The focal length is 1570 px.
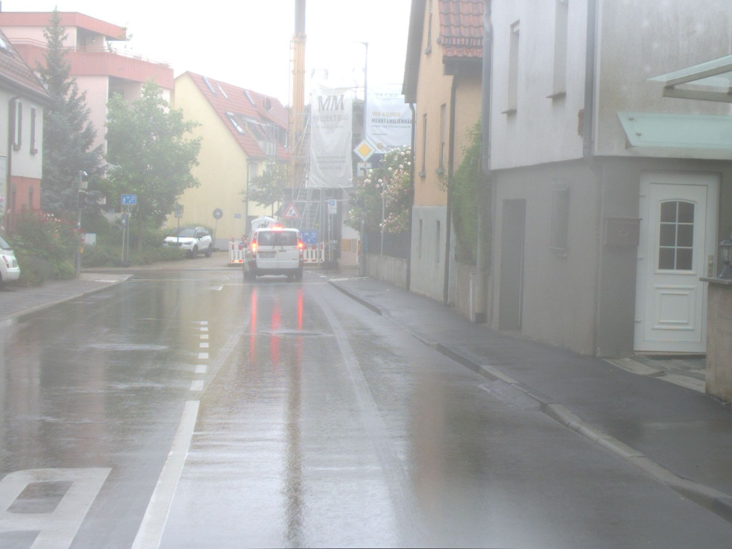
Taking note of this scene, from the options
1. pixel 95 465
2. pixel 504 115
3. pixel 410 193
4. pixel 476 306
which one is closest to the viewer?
pixel 95 465

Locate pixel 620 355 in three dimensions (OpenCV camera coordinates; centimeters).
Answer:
(293, 93, 1802)

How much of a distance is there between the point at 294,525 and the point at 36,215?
147 feet

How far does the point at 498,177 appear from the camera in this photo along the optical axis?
26043 millimetres

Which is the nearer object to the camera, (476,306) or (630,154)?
(630,154)

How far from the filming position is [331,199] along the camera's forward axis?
7168 cm

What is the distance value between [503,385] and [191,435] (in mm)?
4760

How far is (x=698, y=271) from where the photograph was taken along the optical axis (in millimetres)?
18160

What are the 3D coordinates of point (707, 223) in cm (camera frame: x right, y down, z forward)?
(396, -59, 1815)

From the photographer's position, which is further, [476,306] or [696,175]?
[476,306]

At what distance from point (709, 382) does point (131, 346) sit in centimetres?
5891

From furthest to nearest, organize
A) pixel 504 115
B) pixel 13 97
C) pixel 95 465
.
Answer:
1. pixel 13 97
2. pixel 504 115
3. pixel 95 465

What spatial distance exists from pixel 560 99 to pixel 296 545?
14009 mm

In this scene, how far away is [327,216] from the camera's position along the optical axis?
7102 centimetres

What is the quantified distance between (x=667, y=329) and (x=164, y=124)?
194 feet

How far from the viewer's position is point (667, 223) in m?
18.1

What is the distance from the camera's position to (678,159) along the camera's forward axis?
18.0 metres

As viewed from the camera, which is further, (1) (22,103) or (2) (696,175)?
(1) (22,103)

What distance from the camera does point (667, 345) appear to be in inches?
716

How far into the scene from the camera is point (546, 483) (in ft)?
31.9

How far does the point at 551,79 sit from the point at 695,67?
4008 mm

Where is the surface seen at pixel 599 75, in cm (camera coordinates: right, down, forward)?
(271, -229, 1813)

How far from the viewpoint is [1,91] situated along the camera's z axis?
1853 inches
